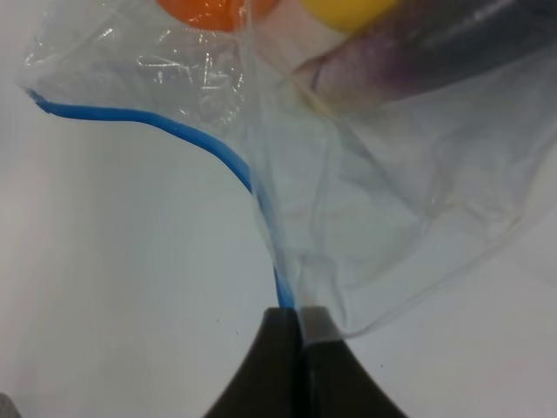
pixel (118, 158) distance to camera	0.302 metres
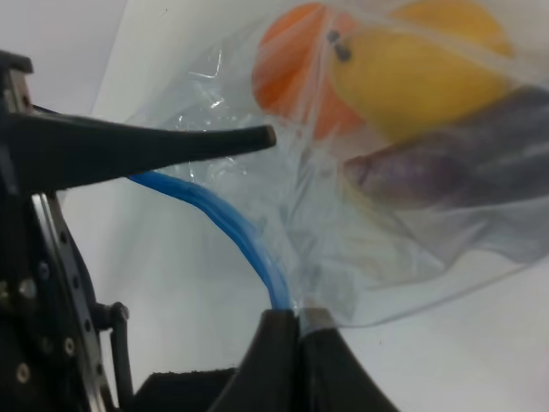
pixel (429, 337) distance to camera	0.230 metres
